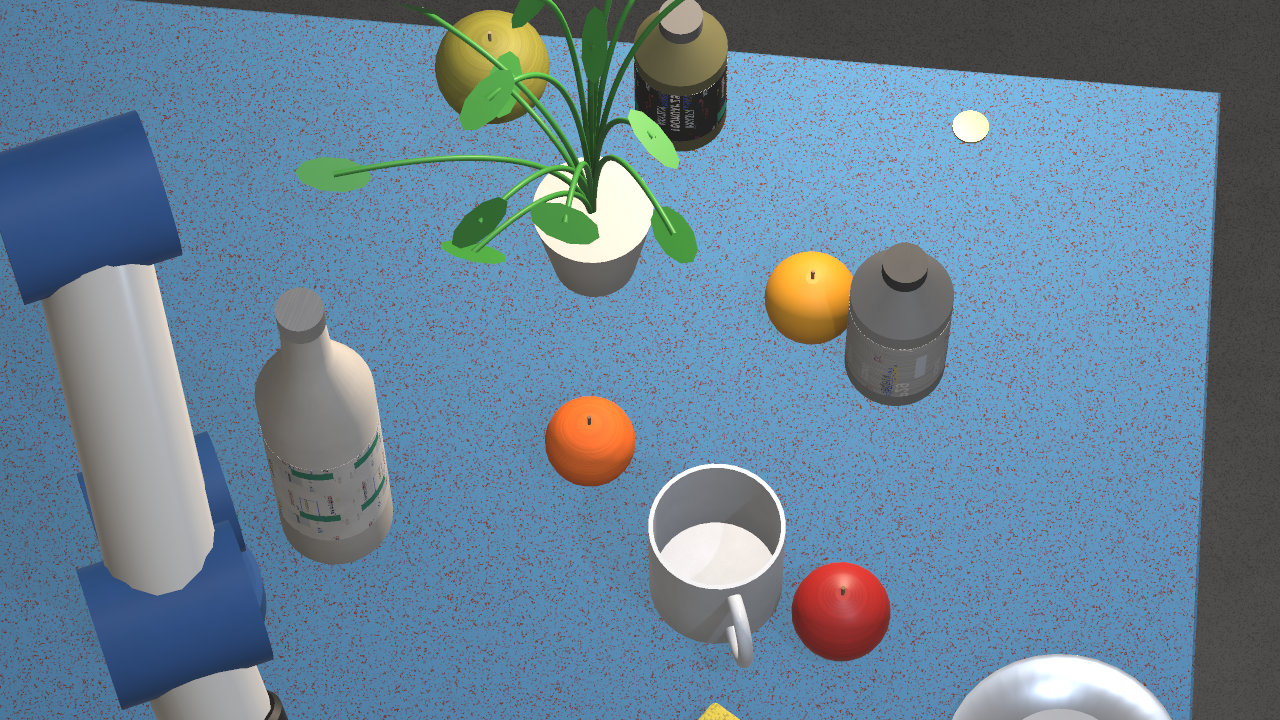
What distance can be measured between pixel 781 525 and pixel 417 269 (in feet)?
1.160

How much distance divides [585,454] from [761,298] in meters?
0.192

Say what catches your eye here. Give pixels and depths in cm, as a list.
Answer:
- coin (970,126): 283.8 cm
- mug (717,555): 269.1 cm

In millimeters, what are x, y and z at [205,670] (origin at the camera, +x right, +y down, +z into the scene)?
(-233, 166, 2156)

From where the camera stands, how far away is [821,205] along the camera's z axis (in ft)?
9.229

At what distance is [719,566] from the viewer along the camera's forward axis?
8.817 ft

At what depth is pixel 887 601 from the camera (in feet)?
8.640

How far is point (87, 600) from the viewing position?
84.16 inches

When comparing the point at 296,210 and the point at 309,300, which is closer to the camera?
the point at 309,300

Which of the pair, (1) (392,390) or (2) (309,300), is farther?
(1) (392,390)

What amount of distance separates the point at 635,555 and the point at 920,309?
0.254 m

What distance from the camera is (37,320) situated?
2778 mm

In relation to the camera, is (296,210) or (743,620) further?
(296,210)

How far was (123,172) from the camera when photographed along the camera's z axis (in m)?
2.061

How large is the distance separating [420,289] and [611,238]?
0.500 feet

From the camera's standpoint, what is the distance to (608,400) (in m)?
2.701

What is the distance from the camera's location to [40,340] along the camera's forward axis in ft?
9.092

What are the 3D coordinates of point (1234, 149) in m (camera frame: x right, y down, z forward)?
(0.569, -0.201, 3.849)
